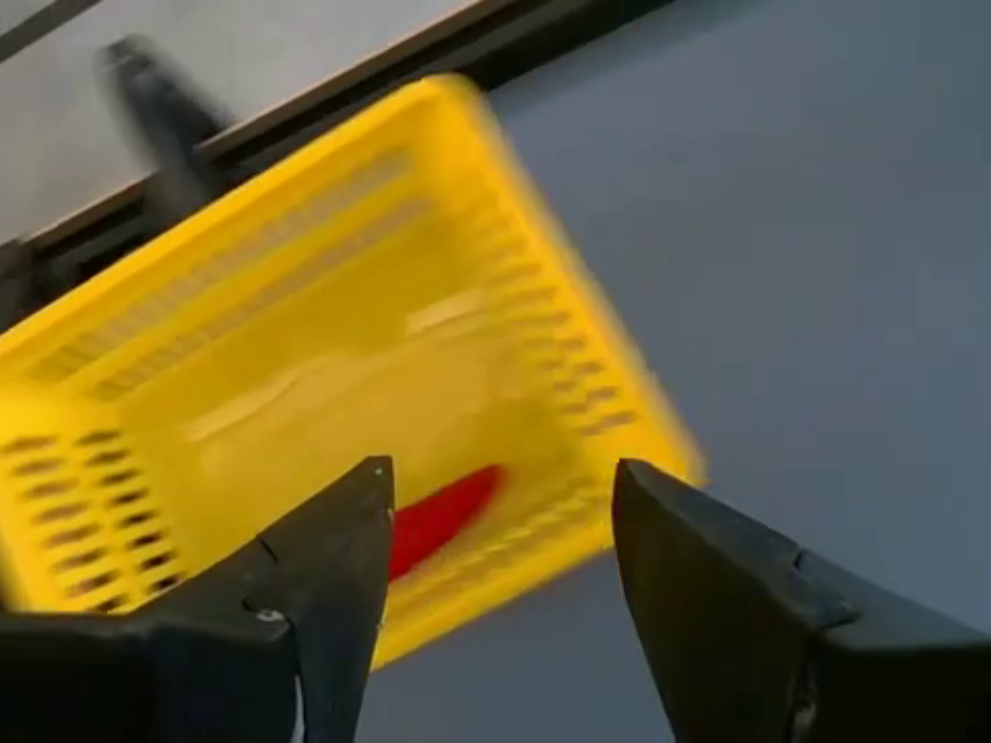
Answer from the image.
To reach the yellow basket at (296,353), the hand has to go left.
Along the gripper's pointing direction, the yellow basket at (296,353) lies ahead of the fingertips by 10.7 cm.
